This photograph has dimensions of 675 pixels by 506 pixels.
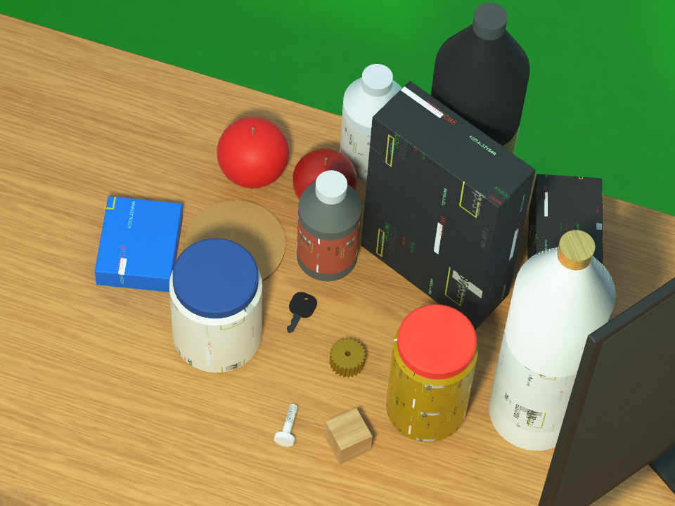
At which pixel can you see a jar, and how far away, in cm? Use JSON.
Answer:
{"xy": [432, 372], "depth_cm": 189.6}

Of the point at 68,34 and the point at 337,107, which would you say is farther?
the point at 337,107

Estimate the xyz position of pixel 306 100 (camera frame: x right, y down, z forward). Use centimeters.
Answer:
(-4.8, -23.4, 324.4)

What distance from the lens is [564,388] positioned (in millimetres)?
1906

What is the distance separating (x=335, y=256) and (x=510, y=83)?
260mm

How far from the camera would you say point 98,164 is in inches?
85.17

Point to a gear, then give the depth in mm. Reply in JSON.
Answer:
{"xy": [347, 358], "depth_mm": 2041}

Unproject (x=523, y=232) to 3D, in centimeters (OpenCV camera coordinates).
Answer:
(18.8, -2.0, 214.0)

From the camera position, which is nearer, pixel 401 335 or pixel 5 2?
pixel 401 335

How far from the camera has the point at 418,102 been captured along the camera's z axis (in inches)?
76.15

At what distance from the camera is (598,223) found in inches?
81.12

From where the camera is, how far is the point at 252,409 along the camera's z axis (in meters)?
2.030

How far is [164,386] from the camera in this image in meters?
2.038

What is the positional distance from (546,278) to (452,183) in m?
0.155

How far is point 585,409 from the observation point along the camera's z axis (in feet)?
5.269

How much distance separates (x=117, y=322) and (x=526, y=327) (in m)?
0.445

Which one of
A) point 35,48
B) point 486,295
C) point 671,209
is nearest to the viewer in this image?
point 486,295

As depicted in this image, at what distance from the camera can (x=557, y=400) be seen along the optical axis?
1926 mm

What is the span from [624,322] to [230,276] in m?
0.546
